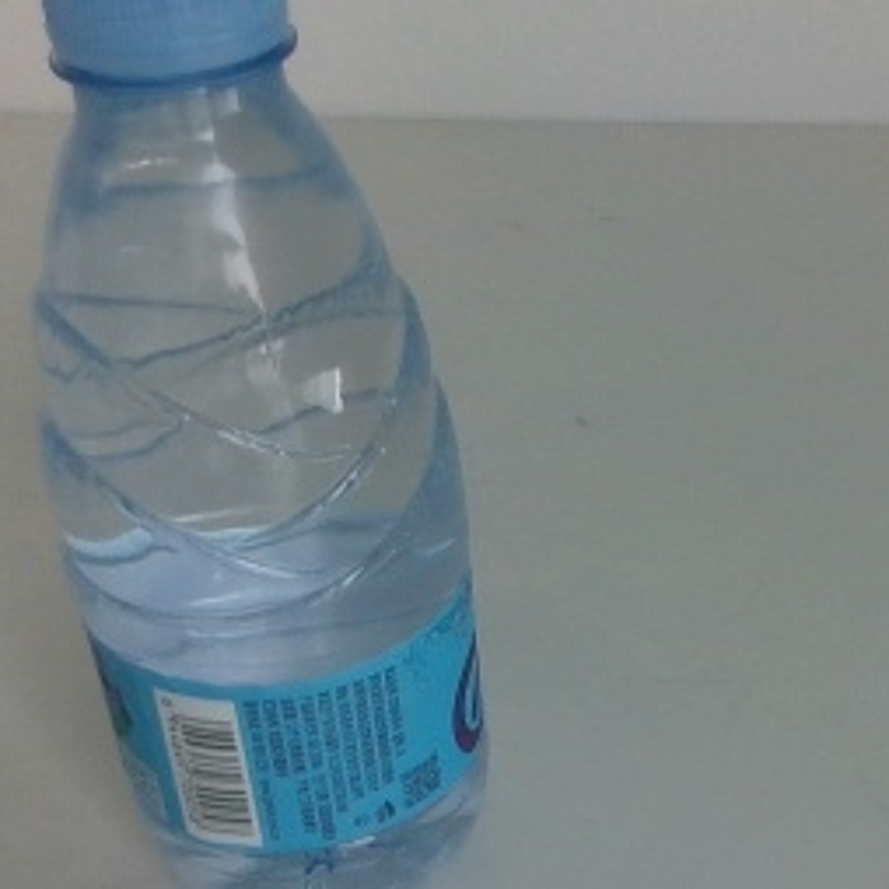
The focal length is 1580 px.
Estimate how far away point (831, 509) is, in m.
0.397
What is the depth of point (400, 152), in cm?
58.3
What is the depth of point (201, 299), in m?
0.218
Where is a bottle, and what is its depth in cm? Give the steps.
Location: (246, 425)
Edge pixels: (51, 480), (448, 419)
Size in the image = √((448 − 51)² + (480 − 419)²) = 402 px
Physical size ≈ 6.2 cm
Distance = focal length × physical size ÷ size in the image = 1580 × 6.2 ÷ 402 = 24.4 cm
